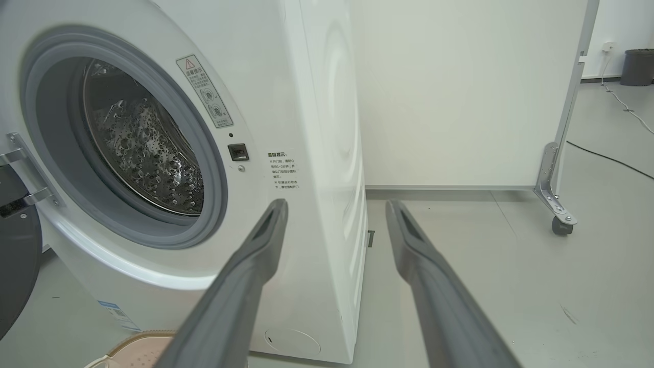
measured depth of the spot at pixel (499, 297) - 23.5 in.
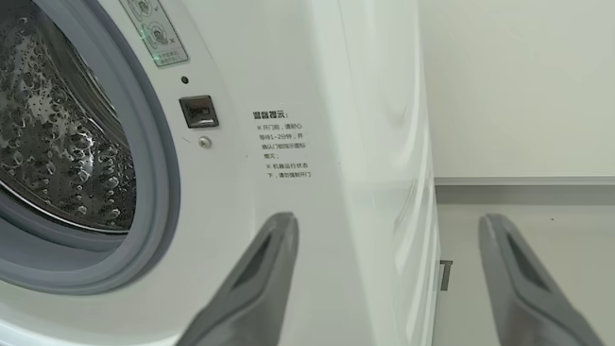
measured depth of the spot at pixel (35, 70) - 29.6 in.
